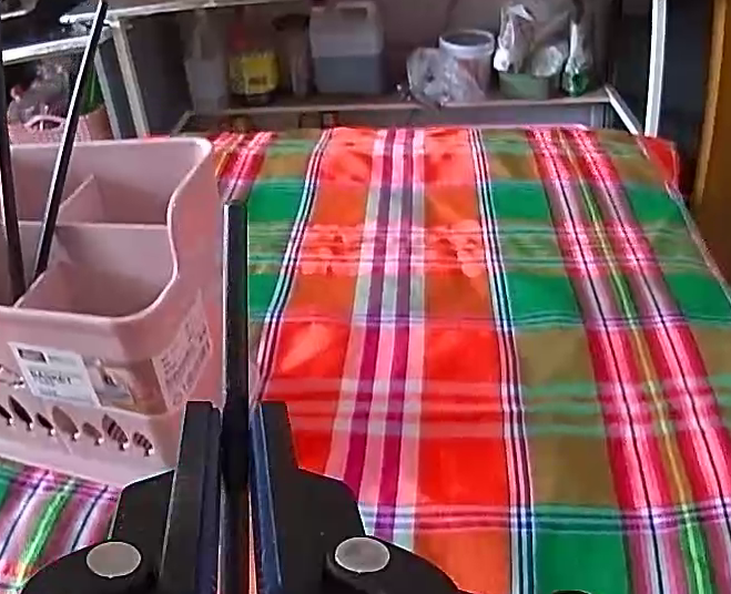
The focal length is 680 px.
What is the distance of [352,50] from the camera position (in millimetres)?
1440

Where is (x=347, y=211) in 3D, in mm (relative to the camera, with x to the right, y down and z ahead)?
(-13, -63, 505)

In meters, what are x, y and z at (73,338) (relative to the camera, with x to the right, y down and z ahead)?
(-0.115, 0.018, 0.253)

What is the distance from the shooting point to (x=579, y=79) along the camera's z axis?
1.437 m

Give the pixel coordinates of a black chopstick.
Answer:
(236, 286)

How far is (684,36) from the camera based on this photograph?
44.16 inches

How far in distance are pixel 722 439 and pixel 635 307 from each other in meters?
0.112

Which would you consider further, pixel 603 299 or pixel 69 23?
pixel 69 23

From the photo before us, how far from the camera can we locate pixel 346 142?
599 mm

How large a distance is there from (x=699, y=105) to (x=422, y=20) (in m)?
0.661

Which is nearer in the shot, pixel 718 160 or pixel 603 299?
pixel 603 299

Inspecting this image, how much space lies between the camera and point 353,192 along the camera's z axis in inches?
20.65

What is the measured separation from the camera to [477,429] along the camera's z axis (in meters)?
0.329

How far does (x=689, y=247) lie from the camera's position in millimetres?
440

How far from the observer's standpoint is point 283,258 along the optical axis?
0.458 metres

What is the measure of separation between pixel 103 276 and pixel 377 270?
0.198 metres

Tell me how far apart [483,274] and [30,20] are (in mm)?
1110

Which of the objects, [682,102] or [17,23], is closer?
[17,23]
